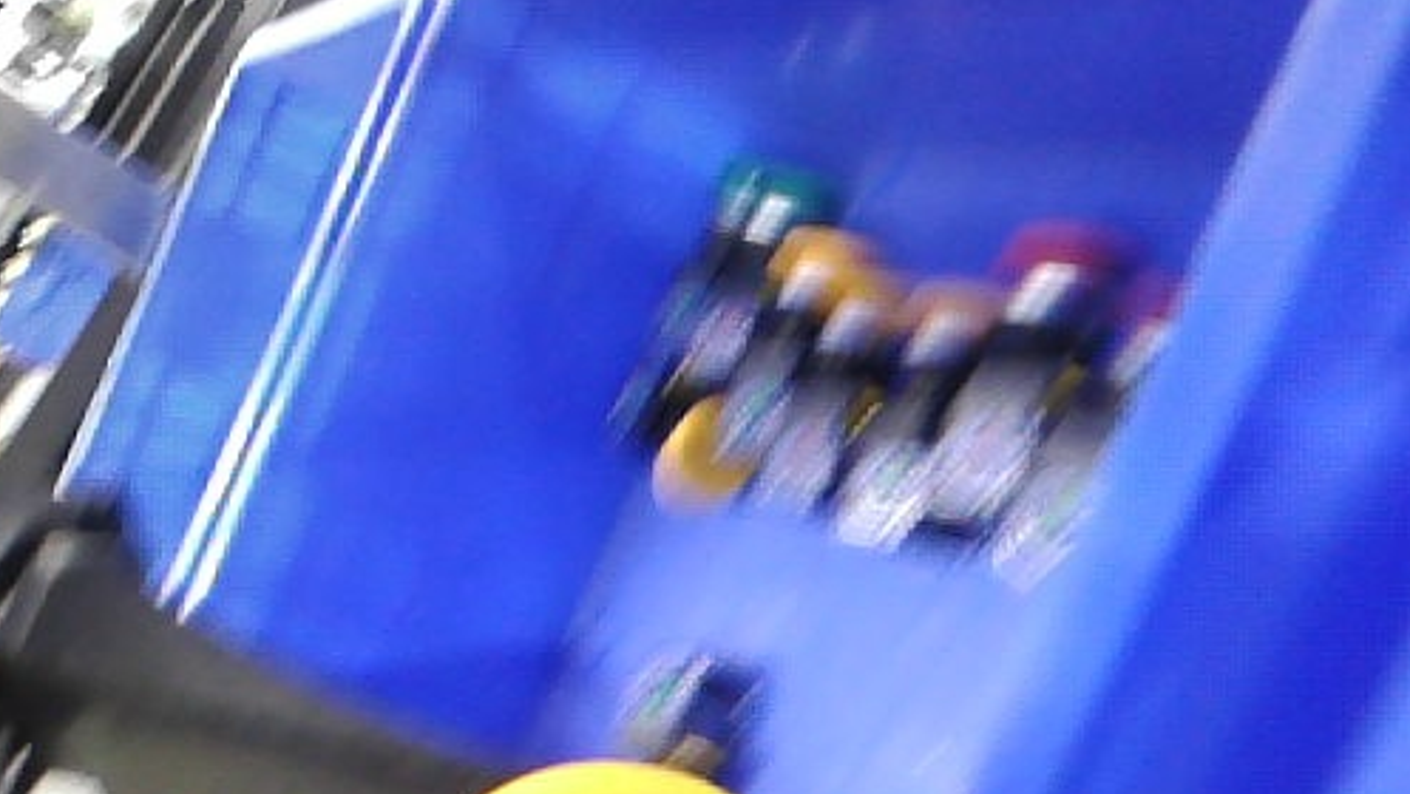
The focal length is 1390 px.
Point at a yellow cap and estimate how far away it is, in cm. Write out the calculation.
Location: (690, 477)
Edges: (679, 427), (714, 504)
Apparent size = sqrt((714 - 679)^2 + (504 - 427)^2) = 85 px
Actual size: about 3.6 cm
Distance from the camera = focal length * actual size / apparent size = 1390 * 3.6 / 85 = 58.9 cm
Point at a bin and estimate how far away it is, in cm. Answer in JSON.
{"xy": [1246, 622], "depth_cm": 19.3}
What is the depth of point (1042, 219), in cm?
46.5
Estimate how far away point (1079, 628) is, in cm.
18.0
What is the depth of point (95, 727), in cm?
19.2
